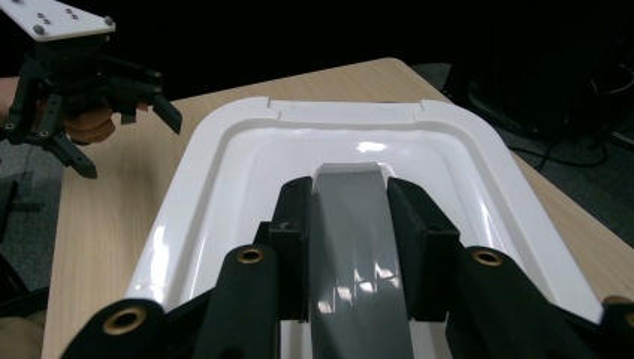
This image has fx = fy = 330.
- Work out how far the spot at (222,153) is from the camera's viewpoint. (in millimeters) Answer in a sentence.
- Its depth is about 162 millimetres.
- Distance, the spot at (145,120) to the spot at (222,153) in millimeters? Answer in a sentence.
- I'd say 426 millimetres.
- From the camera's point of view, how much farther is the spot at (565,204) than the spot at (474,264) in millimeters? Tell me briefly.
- About 351 millimetres.
